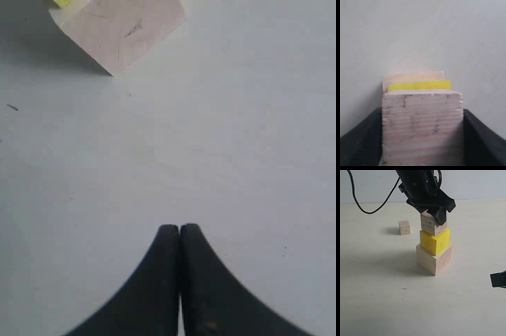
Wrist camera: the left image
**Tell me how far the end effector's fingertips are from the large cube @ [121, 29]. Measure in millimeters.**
186 millimeters.

